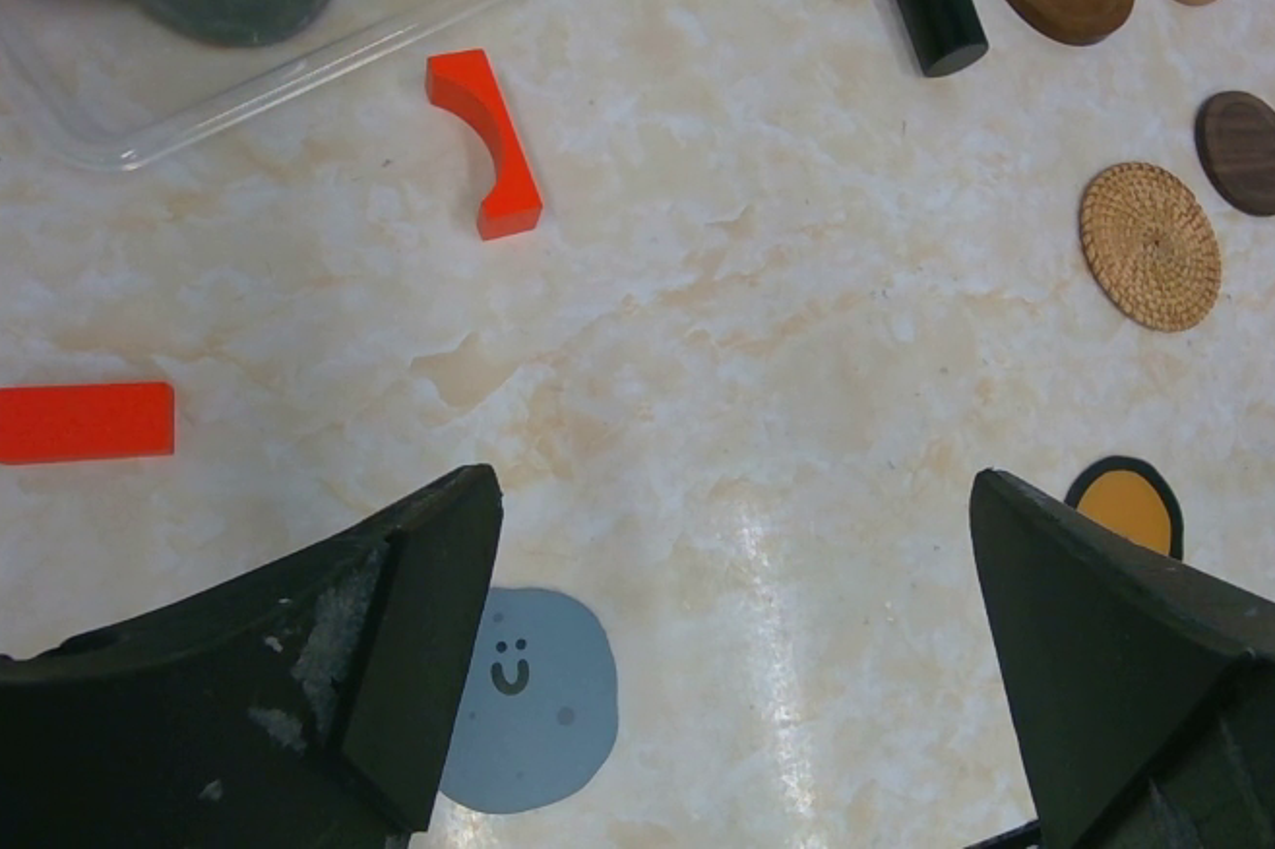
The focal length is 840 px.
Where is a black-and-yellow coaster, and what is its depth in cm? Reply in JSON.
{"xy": [1122, 499], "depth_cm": 45.5}
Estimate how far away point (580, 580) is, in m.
0.346
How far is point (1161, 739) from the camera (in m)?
0.082
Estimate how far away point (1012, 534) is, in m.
0.126
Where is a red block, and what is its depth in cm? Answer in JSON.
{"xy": [90, 421], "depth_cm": 28.9}
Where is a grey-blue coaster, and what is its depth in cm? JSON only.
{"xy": [535, 727], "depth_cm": 32.7}
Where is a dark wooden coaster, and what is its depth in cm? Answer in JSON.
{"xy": [1243, 136], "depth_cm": 55.3}
